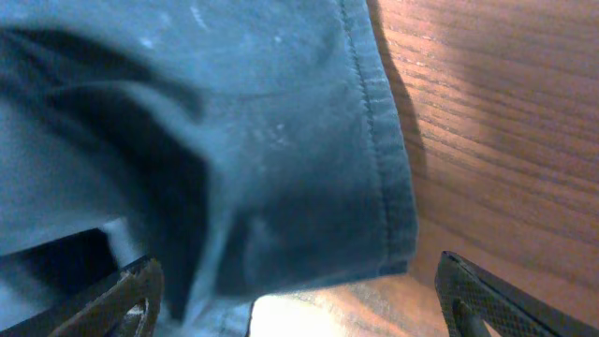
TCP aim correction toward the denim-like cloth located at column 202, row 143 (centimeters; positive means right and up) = (-5, 2)
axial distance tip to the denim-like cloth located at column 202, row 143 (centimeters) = 7
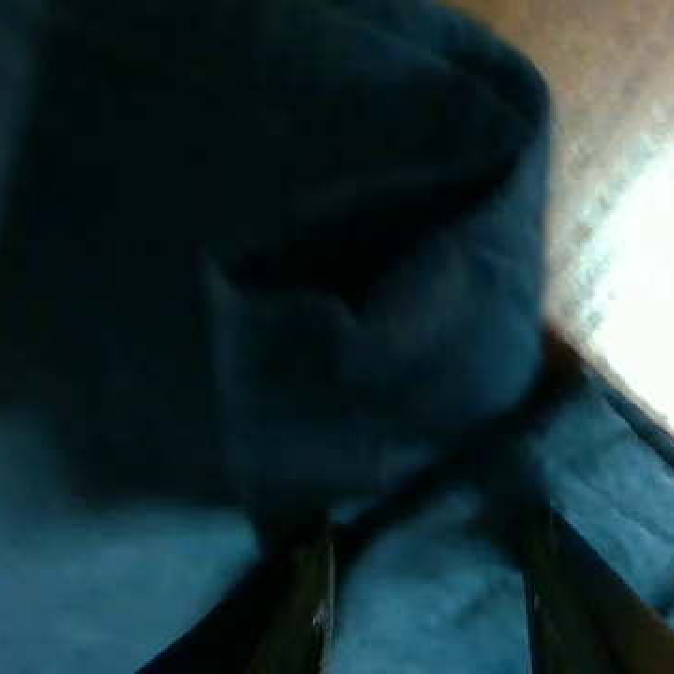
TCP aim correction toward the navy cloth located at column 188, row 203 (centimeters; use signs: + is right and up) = (-3, 5)
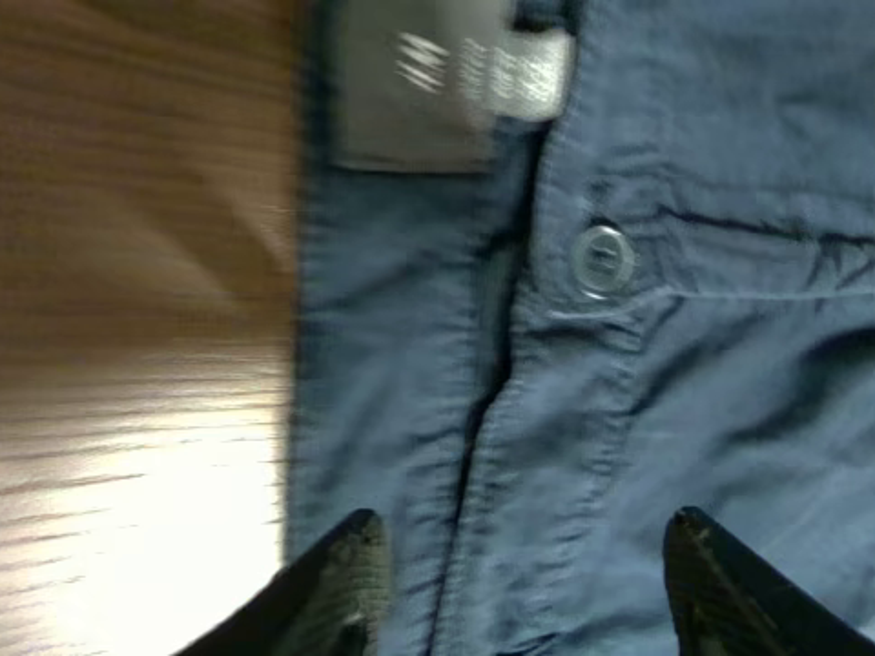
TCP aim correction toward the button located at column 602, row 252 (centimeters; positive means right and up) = (2, 2)
